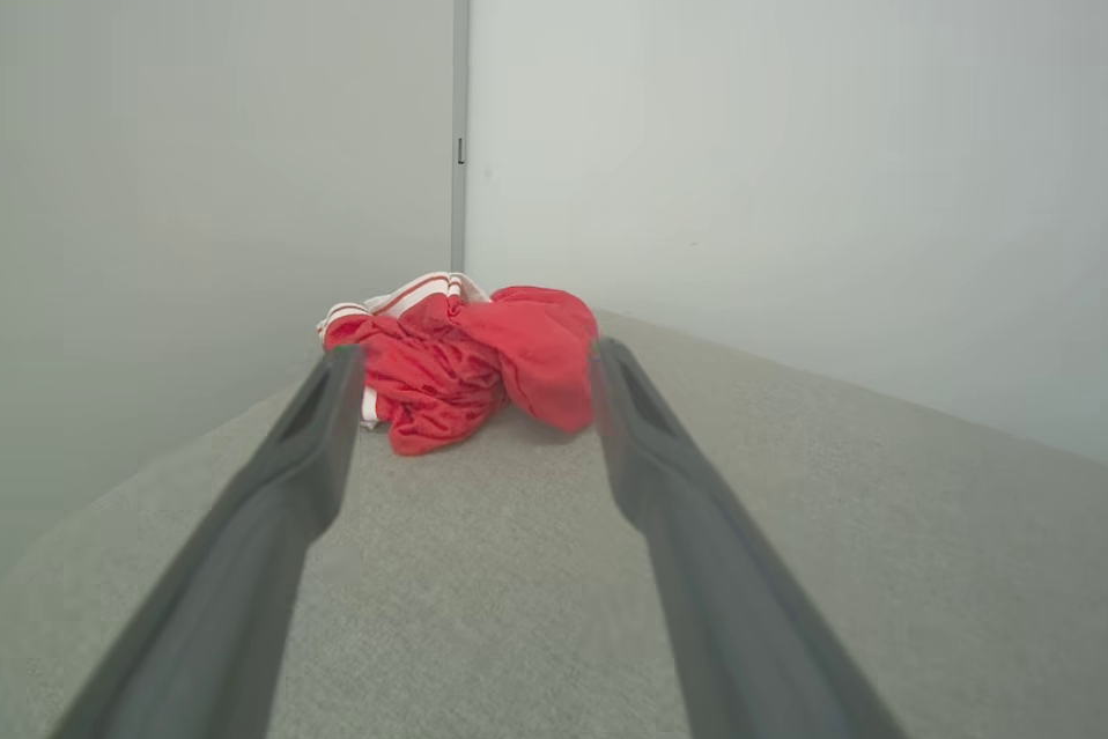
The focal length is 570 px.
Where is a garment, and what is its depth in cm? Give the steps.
Location: (468, 349)
Edges: (449, 273), (472, 431)
Size in the image = sqrt((472 - 449)**2 + (431 - 273)**2) = 160 px
True size ~ 10.5 cm
Distance from the camera = focal length * true size / size in the image = 570 * 10.5 / 160 = 37.4 cm
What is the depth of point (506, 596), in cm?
26.3
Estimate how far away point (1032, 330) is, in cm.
51.8
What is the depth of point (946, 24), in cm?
48.5
